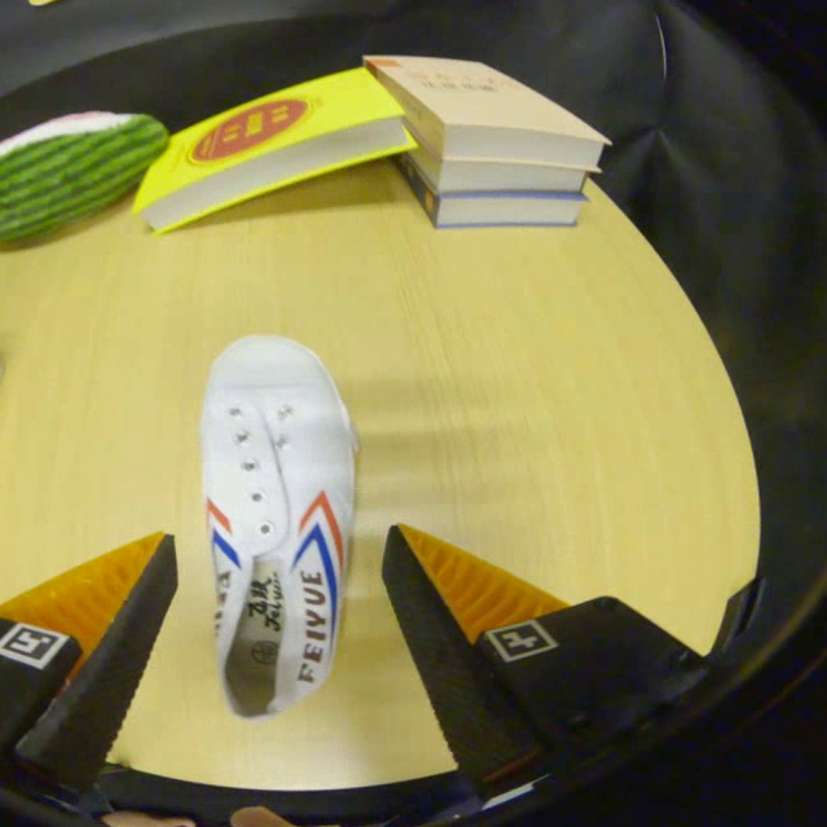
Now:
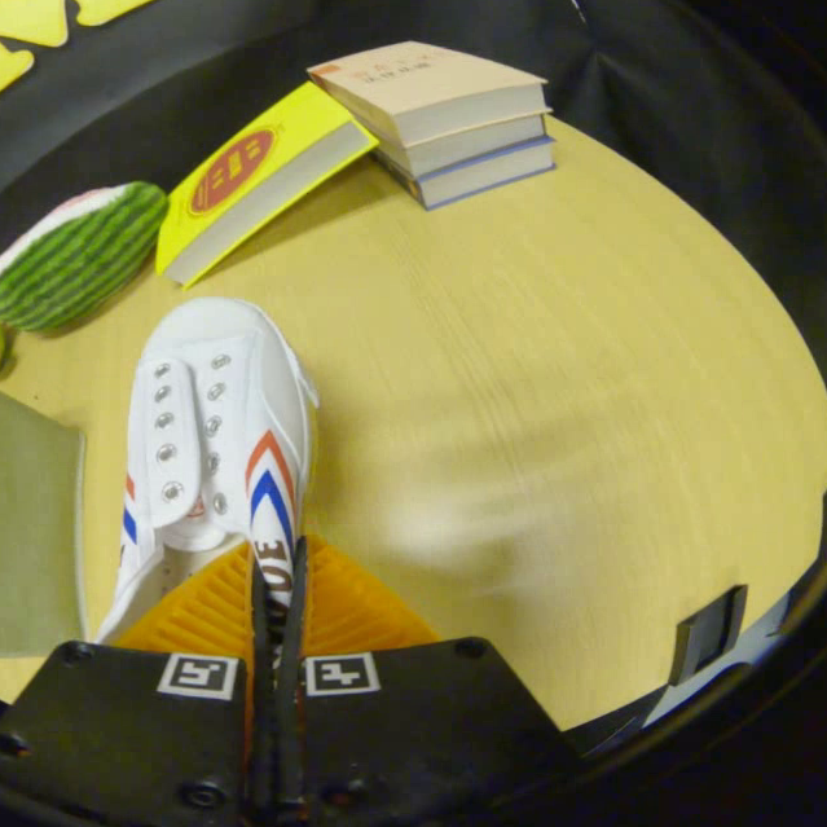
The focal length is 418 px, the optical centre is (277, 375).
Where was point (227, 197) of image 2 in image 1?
[233, 154]
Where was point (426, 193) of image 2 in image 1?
[442, 210]
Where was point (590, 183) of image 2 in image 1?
[603, 249]
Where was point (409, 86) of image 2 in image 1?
[470, 102]
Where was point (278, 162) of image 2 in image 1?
[302, 135]
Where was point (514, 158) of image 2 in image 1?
[541, 204]
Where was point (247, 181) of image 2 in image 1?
[262, 145]
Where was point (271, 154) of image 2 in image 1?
[297, 125]
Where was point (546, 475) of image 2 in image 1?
[483, 522]
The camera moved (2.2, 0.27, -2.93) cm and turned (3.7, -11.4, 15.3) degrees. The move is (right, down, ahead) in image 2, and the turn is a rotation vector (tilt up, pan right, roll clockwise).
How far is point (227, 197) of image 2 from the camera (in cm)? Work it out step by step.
Same point in image 1: (233, 154)
Lens distortion: too large to triangulate
Depth ~ 37.7 cm
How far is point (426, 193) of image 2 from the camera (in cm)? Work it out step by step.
Same point in image 1: (442, 210)
Lens distortion: too large to triangulate
Depth ~ 31.8 cm
